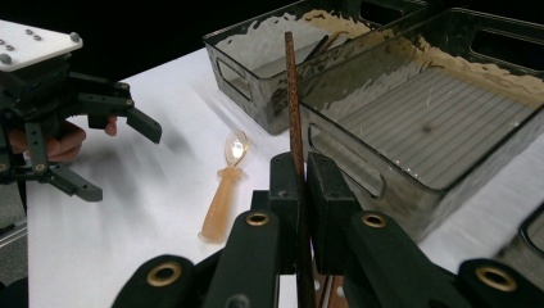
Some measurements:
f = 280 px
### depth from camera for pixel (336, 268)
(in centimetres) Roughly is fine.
Maybe 8 cm.

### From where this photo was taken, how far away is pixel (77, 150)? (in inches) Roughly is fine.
I'd say 12 in.

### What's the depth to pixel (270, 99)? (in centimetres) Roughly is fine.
Around 29 cm.

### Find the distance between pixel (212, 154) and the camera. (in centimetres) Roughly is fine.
Roughly 32 cm from the viewpoint.

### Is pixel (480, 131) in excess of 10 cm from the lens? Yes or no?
yes

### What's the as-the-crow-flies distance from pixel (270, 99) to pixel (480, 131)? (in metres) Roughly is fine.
Best guess: 0.22 m.

